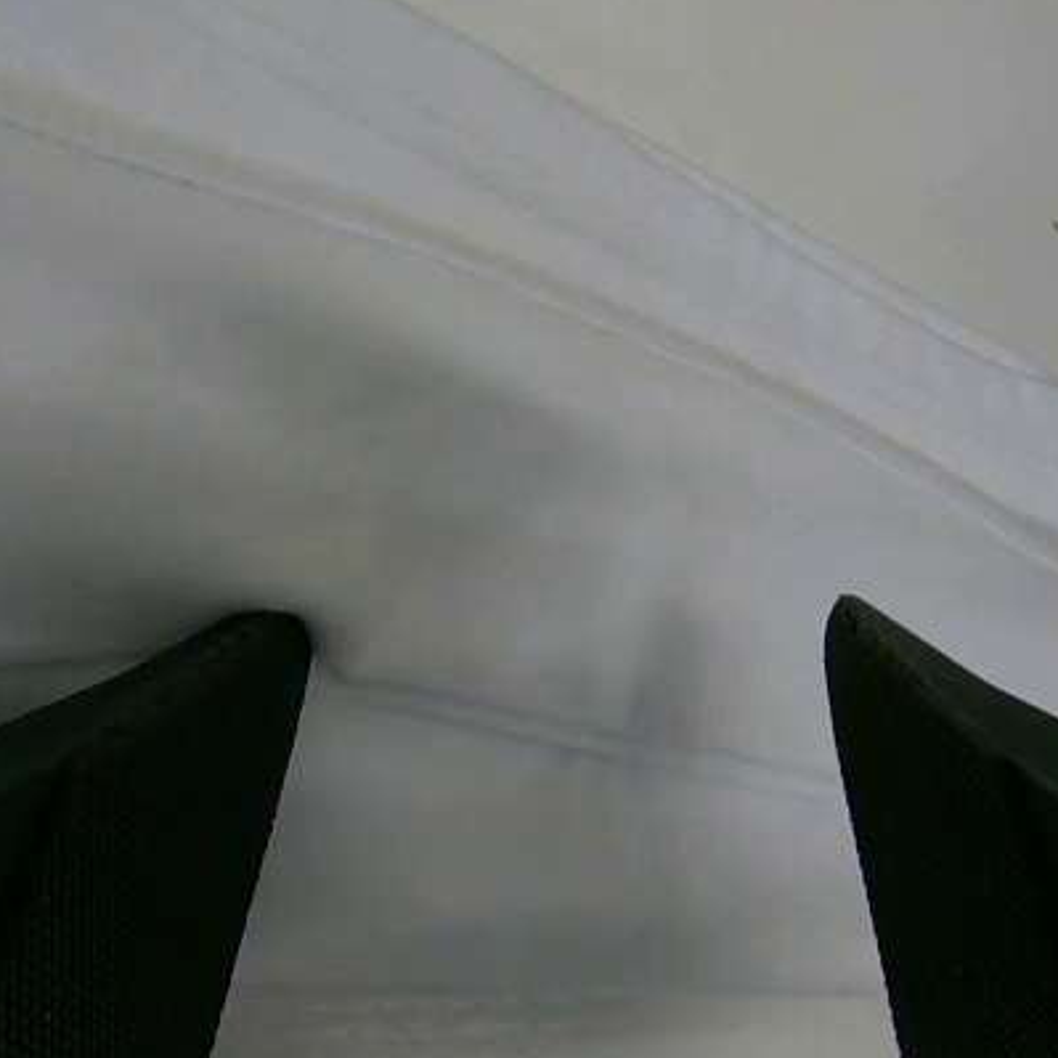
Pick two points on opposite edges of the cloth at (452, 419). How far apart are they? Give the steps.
Actual size ≈ 16.5 cm
Edge pixels: (452, 35), (452, 987)
Apparent size = 987 − 35 = 952 px
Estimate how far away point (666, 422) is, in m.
0.209
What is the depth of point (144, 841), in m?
0.097
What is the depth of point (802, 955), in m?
0.217
